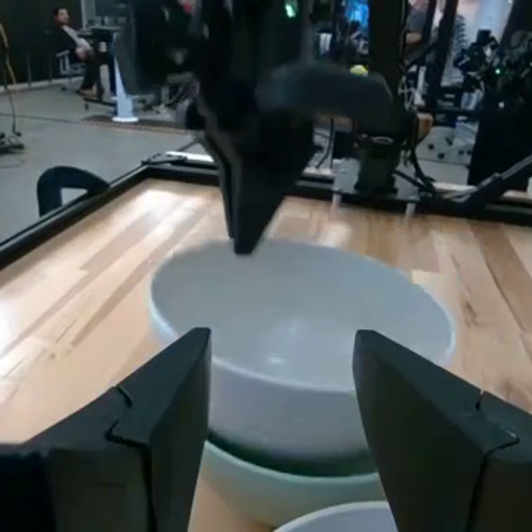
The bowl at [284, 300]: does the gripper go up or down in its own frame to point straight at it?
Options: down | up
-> down
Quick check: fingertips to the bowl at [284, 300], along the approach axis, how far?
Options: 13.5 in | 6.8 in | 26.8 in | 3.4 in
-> 6.8 in
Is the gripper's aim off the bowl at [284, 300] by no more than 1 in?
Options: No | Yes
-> No
